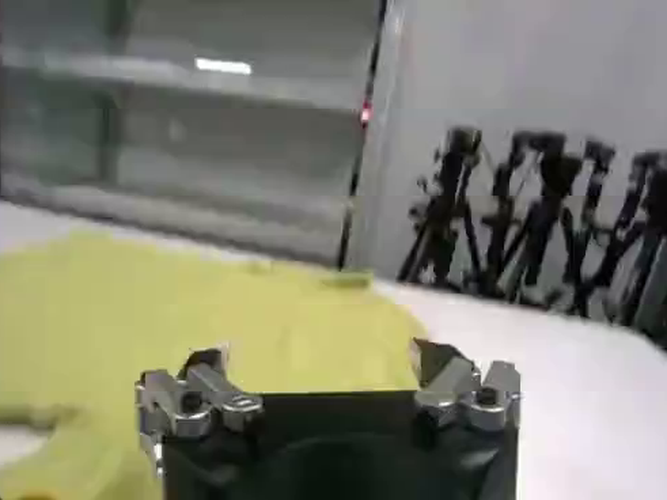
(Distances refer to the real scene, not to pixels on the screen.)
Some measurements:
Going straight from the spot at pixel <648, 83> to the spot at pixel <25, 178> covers 1.92 m.
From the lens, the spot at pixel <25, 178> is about 1.24 m away.
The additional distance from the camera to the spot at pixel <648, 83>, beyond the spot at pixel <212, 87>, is 0.30 m.
